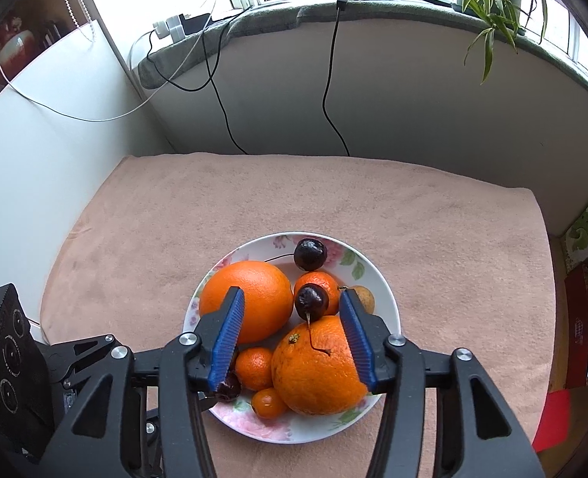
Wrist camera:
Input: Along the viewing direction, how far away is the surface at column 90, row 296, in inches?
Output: Approx. 10.7 inches
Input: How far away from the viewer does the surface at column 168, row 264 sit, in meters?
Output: Approx. 0.273 meters
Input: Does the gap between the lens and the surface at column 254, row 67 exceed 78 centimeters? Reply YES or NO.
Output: NO
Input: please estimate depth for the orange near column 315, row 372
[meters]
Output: Approx. 0.118 meters
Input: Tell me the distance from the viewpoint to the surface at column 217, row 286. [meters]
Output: Approx. 0.167 meters
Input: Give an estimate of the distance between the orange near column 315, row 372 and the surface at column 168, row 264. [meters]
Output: Approx. 0.234 meters
